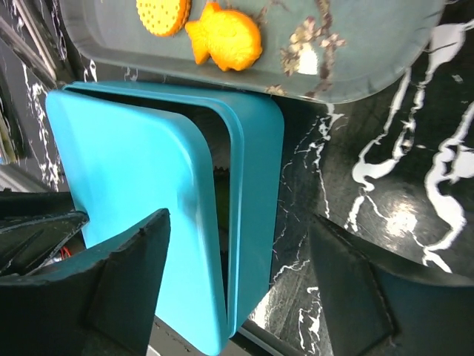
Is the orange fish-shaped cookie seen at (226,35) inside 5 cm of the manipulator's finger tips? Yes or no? no
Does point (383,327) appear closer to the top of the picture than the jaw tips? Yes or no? no
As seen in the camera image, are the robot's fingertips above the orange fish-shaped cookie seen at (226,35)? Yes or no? no
